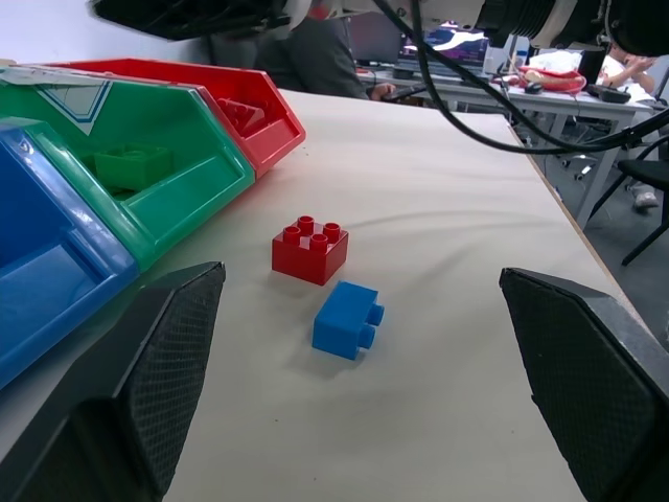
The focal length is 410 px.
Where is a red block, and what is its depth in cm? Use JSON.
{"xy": [309, 250], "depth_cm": 21.0}
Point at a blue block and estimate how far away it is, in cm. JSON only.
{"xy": [345, 323], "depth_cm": 16.5}
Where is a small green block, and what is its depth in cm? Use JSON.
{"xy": [133, 166], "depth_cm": 23.7}
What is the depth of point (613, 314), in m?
0.070
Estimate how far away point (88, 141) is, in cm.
26.5
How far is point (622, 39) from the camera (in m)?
0.244
